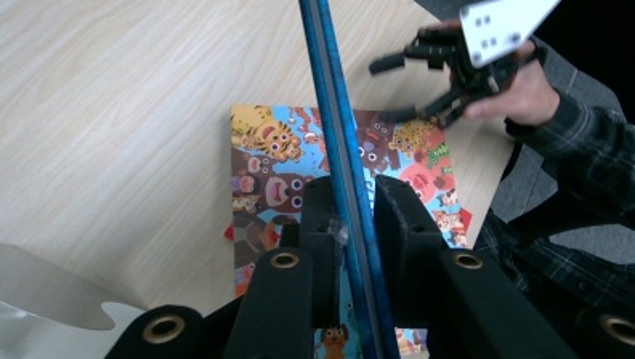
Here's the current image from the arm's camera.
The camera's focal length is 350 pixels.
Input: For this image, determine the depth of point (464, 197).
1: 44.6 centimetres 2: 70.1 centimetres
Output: 1
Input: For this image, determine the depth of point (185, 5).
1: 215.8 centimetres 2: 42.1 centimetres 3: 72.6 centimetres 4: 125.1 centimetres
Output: 2
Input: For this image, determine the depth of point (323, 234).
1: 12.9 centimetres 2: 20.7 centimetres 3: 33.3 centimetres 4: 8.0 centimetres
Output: 4
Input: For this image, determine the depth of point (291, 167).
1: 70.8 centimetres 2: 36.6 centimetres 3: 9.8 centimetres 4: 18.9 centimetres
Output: 2
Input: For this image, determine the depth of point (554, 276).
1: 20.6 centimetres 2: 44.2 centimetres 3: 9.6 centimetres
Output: 2
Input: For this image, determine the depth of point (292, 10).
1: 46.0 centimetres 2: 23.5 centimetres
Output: 1
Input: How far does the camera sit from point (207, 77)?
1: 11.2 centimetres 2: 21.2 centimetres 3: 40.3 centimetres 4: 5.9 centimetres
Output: 3
